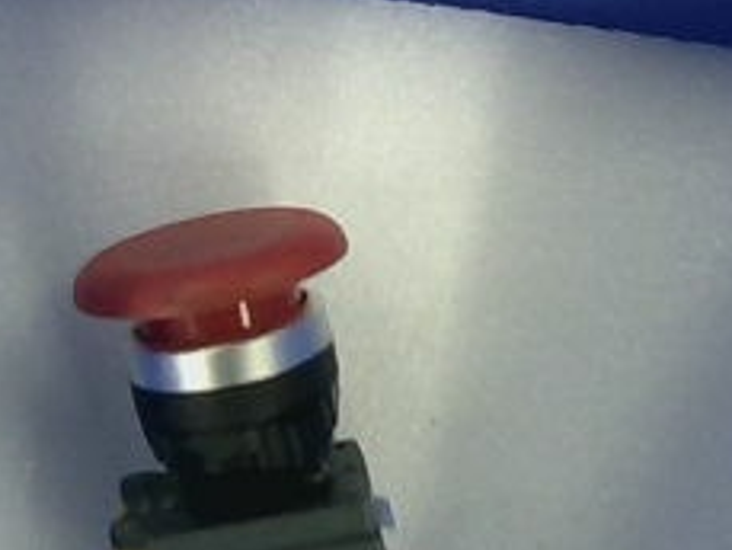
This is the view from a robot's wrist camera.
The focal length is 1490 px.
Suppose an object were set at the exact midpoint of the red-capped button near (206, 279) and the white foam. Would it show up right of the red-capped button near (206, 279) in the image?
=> Yes
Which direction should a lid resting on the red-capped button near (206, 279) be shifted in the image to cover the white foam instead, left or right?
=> Right
